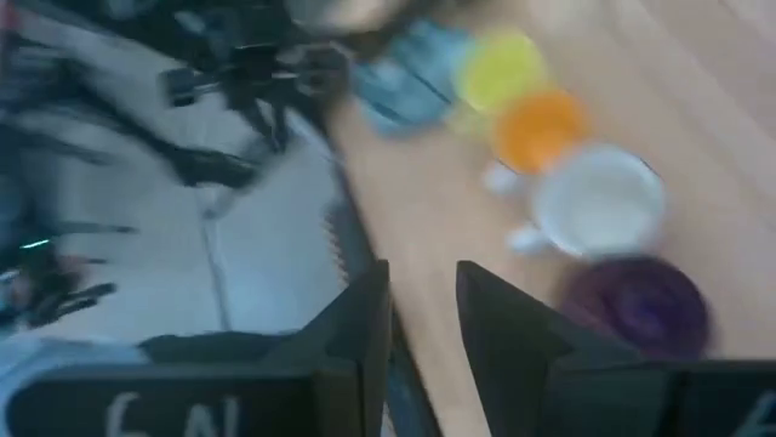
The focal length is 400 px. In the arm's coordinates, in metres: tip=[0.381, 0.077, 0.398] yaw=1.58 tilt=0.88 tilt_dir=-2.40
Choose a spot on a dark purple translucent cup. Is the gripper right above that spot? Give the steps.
Dark purple translucent cup: pixel (632, 298)
Spot straight below the gripper: (611, 307)
Gap right in the image ≈ 0.015 m
Gap up in the image ≈ 0.007 m
Image right, in the arm's axes = (cos(yaw), sin(yaw)) = (cos(1.58), sin(1.58)) = (-0.009, 1.000)
Image up, in the arm's axes = (-sin(yaw), cos(yaw)) = (-1.000, -0.009)
Move = gap right * image right + gap up * image up = 0.015 * (-0.009, 1.000) + 0.007 * (-1.000, -0.009) = (-0.007, 0.015) m
Target = tip + move = (0.381, 0.077) + (-0.007, 0.015) = (0.374, 0.092) m
Distance to move = sqrt((-0.007)^2 + 0.015^2) = 0.017 m
Lined up (within 0.02 m)? 0.017 < 0.02, so yes
